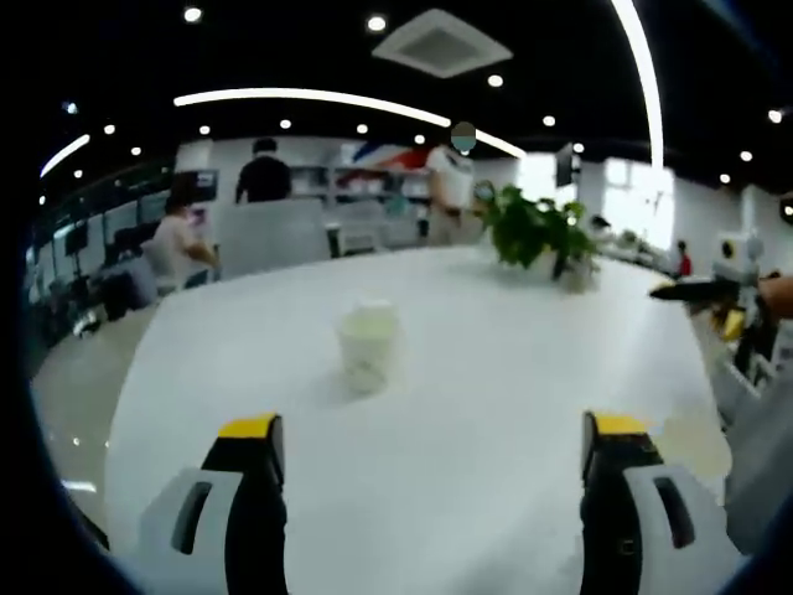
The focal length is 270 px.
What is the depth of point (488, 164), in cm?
583.7
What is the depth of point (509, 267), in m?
0.995
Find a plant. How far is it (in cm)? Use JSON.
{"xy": [527, 228], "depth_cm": 69.0}
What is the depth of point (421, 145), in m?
5.664
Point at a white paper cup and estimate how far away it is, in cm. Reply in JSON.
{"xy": [369, 327], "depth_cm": 29.6}
